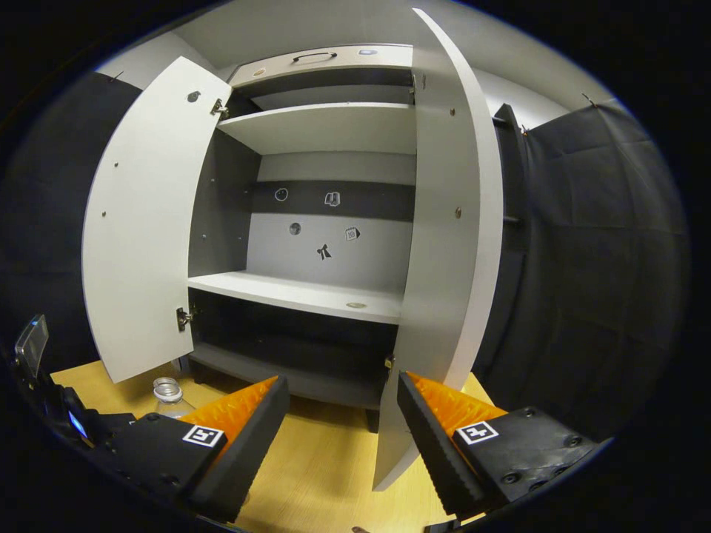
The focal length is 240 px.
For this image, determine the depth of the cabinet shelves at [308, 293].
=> 0.465 meters
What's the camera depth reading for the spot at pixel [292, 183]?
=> 0.611 meters
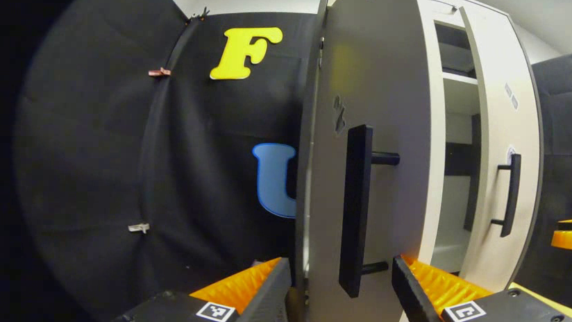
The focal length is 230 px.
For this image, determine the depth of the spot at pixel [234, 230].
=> 0.859 meters
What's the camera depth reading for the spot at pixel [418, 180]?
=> 0.128 meters
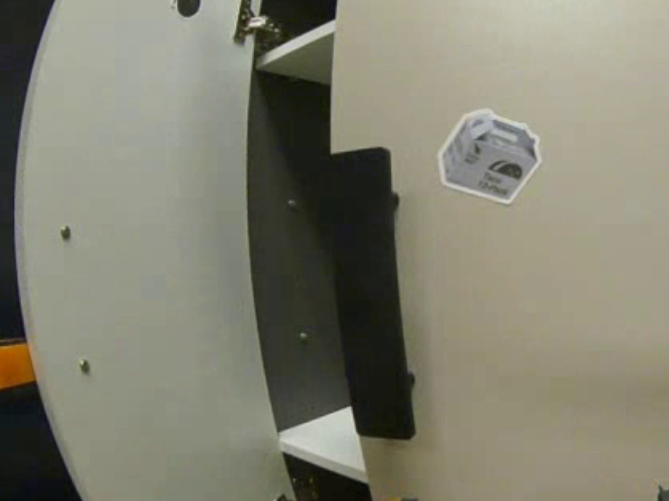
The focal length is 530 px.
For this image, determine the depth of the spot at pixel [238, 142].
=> 0.491 meters
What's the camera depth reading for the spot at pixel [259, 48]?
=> 0.504 meters
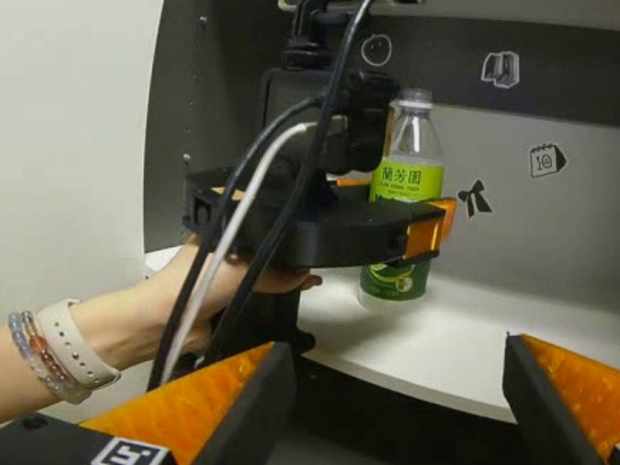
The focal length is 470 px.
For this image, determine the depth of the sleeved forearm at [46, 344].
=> 0.221 meters
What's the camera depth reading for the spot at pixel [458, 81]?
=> 0.432 meters
